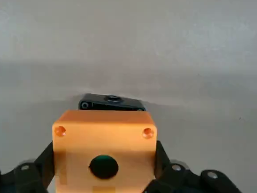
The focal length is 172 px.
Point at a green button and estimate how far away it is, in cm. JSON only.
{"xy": [103, 167], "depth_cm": 13.1}
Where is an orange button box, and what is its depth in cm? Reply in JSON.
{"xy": [104, 142], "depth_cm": 12.5}
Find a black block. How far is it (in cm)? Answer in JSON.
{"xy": [111, 102], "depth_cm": 18.4}
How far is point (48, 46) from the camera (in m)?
0.197
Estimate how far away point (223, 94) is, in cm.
21.1
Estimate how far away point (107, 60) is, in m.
0.201
